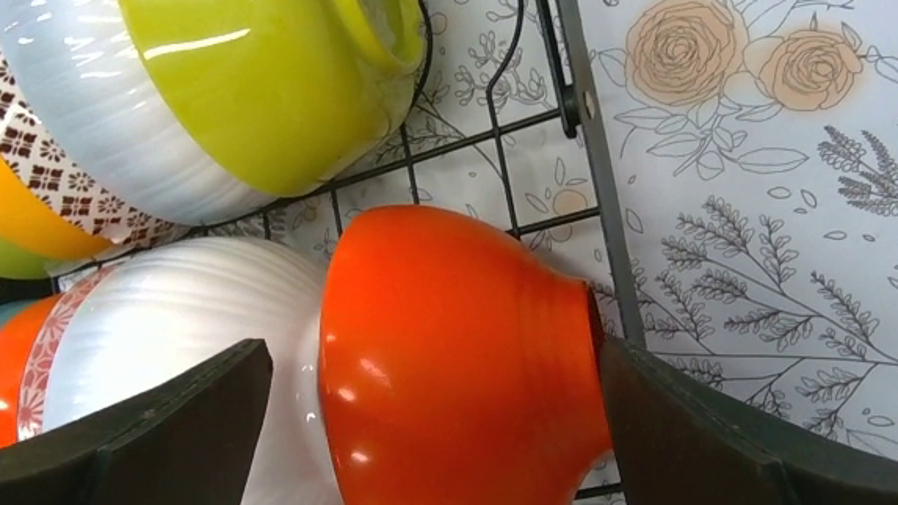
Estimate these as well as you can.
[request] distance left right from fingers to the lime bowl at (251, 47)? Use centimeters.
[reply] Looks like 4.9 centimeters to the left.
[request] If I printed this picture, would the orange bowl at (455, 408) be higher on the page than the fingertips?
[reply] No.
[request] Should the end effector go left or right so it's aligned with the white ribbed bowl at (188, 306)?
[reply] Pretty sure it's left.
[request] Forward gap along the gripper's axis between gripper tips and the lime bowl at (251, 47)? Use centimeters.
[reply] Still 6.8 centimeters.
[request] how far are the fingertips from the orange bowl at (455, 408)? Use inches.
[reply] The fingertips are 0.7 inches from the orange bowl at (455, 408).
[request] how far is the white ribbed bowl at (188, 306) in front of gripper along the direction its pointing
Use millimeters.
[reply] Close to 17 millimeters.
